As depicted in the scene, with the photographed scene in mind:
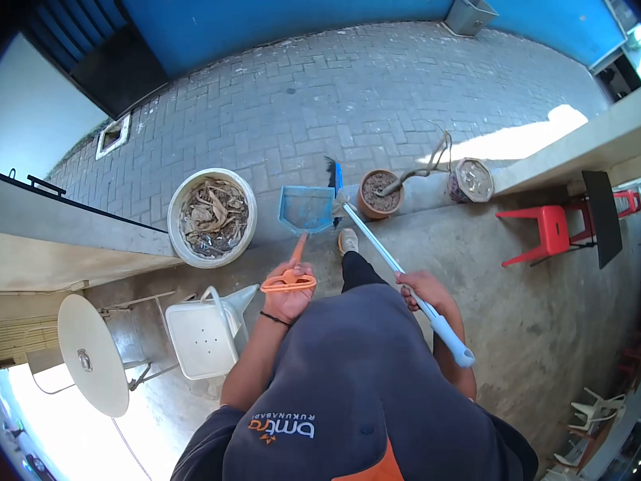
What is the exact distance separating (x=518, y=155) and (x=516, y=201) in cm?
71.2

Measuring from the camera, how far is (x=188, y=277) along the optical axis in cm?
135.8

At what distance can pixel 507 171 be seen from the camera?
3.896ft

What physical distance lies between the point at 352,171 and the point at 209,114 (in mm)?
1242

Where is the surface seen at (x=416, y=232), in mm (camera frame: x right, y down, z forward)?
(594, -49, 1464)

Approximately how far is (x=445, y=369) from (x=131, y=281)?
1966 mm

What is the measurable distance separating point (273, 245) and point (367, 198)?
638 mm

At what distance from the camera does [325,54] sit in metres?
1.82

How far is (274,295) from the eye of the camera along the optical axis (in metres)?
0.45

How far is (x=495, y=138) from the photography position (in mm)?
1845

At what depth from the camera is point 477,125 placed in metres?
1.85

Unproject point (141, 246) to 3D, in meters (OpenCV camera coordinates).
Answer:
(-0.759, 0.021, 0.848)

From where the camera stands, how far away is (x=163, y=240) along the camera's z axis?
105.4 centimetres

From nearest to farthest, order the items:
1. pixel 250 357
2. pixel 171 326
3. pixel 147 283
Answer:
pixel 250 357
pixel 171 326
pixel 147 283

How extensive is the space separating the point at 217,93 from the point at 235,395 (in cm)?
214.7

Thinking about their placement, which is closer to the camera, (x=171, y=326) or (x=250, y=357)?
(x=250, y=357)

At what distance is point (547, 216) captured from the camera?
1.02 m

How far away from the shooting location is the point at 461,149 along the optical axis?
1683mm

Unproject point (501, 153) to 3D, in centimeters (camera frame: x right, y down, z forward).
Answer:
(165.5, -81.6, 173.8)

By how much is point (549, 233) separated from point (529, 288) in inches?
26.04

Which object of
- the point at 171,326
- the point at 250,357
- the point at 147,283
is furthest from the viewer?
the point at 147,283

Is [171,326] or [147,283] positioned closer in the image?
[171,326]
